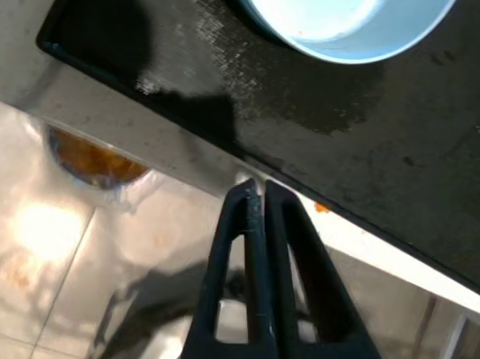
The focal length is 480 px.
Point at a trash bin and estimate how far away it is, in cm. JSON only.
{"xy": [93, 163], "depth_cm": 80.7}
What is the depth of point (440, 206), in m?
0.311
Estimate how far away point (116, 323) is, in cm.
117.2
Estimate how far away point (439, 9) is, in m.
0.226
